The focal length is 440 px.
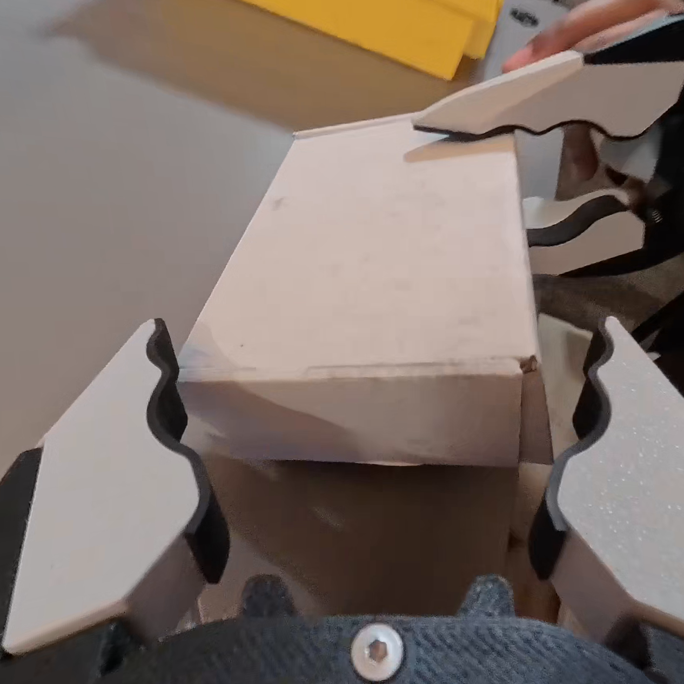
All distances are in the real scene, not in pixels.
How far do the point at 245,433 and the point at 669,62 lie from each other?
0.199 meters

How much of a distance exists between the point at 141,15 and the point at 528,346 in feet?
1.289

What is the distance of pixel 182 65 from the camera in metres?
0.323

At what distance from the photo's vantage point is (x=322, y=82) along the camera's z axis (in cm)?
34.1

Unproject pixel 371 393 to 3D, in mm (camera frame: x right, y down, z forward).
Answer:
(8, 13, 107)

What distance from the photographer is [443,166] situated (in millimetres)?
164

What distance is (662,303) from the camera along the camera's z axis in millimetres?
1334

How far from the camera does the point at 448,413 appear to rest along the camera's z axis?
0.109 meters

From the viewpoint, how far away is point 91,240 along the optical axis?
23.3 centimetres

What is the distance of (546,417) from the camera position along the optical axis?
4.26 inches

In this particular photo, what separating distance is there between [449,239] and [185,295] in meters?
0.142

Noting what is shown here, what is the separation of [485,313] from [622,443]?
1.70 inches

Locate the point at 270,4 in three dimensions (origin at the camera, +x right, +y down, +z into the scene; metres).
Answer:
(-0.055, -0.276, 0.373)

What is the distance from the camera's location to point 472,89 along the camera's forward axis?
0.168 metres

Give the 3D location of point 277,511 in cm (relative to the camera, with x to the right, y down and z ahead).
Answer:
(-2.4, 6.8, 17.6)

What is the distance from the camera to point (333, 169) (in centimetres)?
18.4
